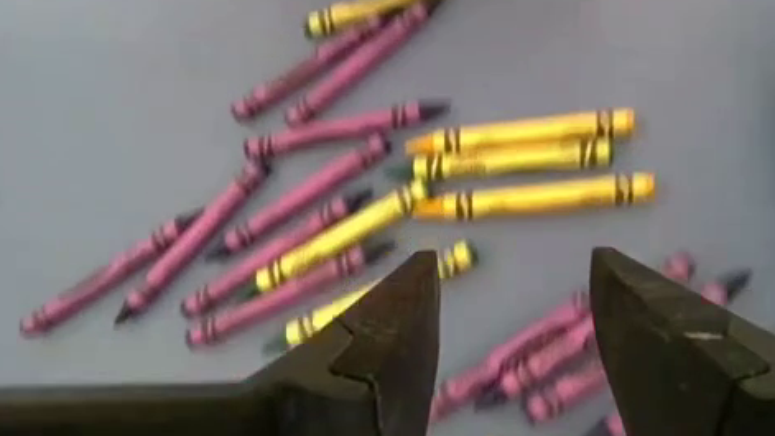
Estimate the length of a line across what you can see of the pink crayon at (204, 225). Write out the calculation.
Actual size ≈ 9.3 cm
Opposite edges: (116, 323), (262, 163)
Size in pixels = sqrt((262 - 116)^2 + (323 - 163)^2) = 217 px
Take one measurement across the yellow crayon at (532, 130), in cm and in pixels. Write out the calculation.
Actual size ≈ 9.1 cm
Opposite edges: (406, 142), (634, 121)
Size in pixels = sqrt((634 - 406)^2 + (142 - 121)^2) = 229 px
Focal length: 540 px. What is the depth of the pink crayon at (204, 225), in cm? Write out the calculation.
Distance = focal length * actual size / size in pixels = 540 * 9.3 / 217 = 23.1 cm
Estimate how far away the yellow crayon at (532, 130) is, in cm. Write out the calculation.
Distance = focal length * actual size / size in pixels = 540 * 9.1 / 229 = 21.5 cm
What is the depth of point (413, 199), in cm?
21.5
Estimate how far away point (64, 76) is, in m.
0.28
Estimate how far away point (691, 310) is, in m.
0.08
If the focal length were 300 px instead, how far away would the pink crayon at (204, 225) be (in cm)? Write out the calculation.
Distance = focal length * actual size / size in pixels = 300 * 9.3 / 217 = 12.9 cm
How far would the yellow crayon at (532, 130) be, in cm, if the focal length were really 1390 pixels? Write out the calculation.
Distance = focal length * actual size / size in pixels = 1390 * 9.1 / 229 = 55.2 cm
